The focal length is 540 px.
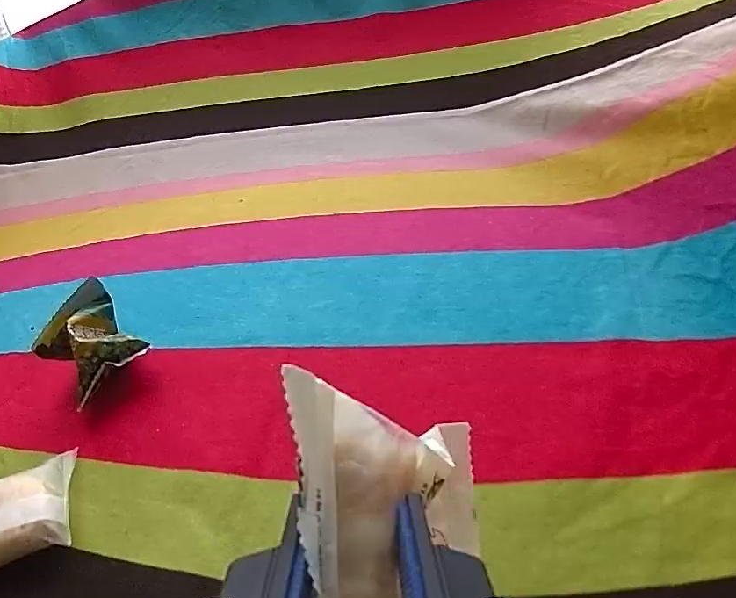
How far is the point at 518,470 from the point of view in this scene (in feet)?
0.60

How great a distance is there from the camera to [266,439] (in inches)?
8.33

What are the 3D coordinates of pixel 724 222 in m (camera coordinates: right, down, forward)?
(0.185, -0.047, 0.238)

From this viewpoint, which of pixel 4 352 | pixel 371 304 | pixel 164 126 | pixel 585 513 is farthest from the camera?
pixel 164 126

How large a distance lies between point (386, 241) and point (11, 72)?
56.3 centimetres

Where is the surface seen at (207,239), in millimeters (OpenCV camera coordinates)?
(-101, -40, 334)

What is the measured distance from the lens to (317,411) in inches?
4.33

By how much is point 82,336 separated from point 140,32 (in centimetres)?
44.8

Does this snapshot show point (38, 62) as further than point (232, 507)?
Yes

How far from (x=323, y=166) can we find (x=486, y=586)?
330 millimetres

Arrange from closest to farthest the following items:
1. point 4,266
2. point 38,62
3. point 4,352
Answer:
point 4,352 → point 4,266 → point 38,62

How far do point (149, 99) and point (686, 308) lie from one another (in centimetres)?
48.9

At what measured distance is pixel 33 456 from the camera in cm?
22.5

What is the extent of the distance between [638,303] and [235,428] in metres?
0.19

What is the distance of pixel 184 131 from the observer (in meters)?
0.45

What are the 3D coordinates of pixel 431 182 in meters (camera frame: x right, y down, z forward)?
(0.040, -0.075, 0.337)

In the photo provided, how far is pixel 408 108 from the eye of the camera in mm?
411

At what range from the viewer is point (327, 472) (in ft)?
0.34

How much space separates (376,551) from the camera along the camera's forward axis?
0.11m

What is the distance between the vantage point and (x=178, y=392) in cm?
24.0

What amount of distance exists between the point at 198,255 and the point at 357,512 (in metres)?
0.25

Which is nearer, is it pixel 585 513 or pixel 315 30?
pixel 585 513
